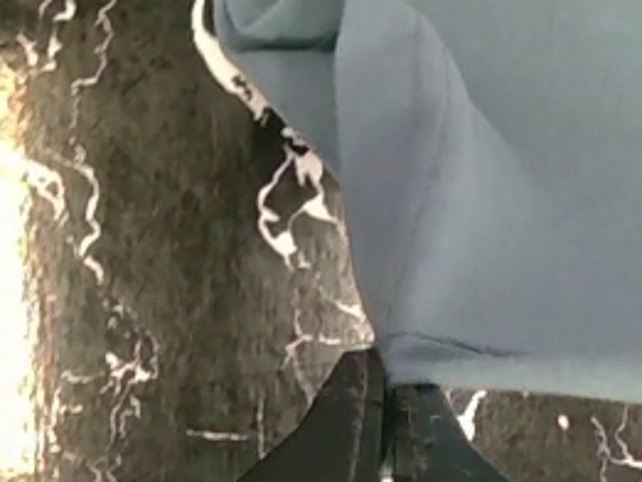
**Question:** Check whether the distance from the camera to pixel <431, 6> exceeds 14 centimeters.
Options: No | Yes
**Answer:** Yes

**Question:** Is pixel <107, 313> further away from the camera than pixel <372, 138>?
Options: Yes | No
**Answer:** Yes

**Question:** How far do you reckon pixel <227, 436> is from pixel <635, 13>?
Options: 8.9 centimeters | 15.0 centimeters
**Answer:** 15.0 centimeters

